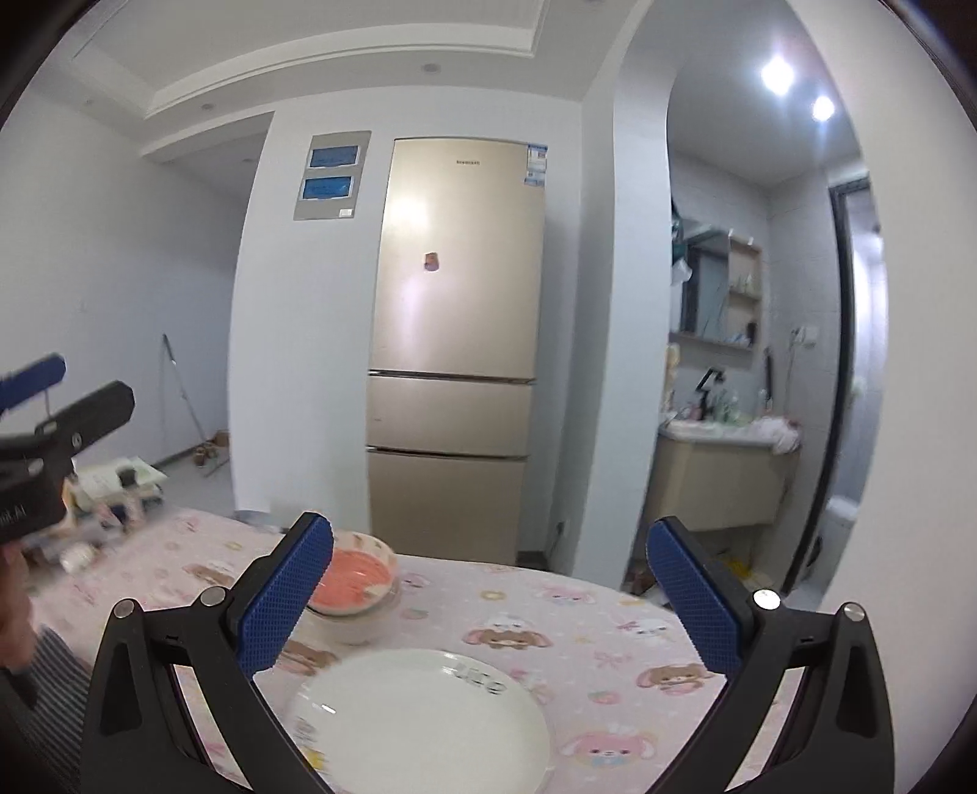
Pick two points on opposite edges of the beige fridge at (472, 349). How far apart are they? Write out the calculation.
Real size ≈ 50.7 cm
Endpoints: (372, 341), (535, 355)
Size in the image = sqrt((535 - 372)^2 + (355 - 341)^2) = 164 px
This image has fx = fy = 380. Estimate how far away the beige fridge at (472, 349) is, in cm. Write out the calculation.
Depth = focal length * real size / size in the image = 380 * 50.7 / 164 = 117.5 cm
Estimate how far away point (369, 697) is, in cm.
24.9
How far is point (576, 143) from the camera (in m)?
1.509
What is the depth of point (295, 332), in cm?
159.1
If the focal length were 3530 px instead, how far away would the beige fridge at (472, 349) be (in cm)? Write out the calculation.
Depth = focal length * real size / size in the image = 3530 * 50.7 / 164 = 1091.3 cm
